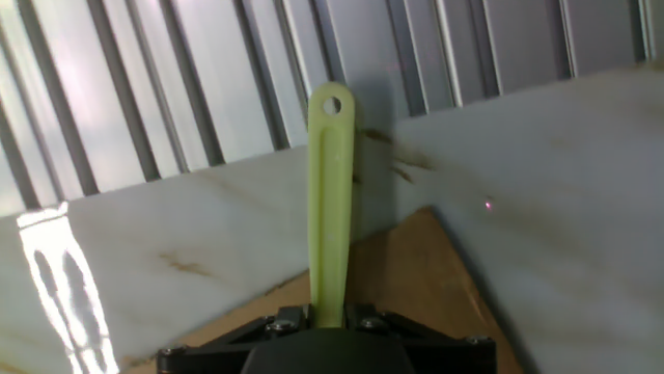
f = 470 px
- What's the camera's distance to the point at (18, 23) (millimeters)?
- The depth is 265 mm.
- Calculate the distance from the point at (63, 18) to the point at (18, 23). Report lengths in millimeters.
- Roughly 28 mm.
- The point at (577, 107) — depth (millimeters)?
- 254 mm.
- Which object has the greater depth, the point at (199, 261) or the point at (626, 63)?
- It would be the point at (199, 261).
- Report the depth value at the point at (182, 130). Report lengths in millimeters.
- 272 mm from the camera.
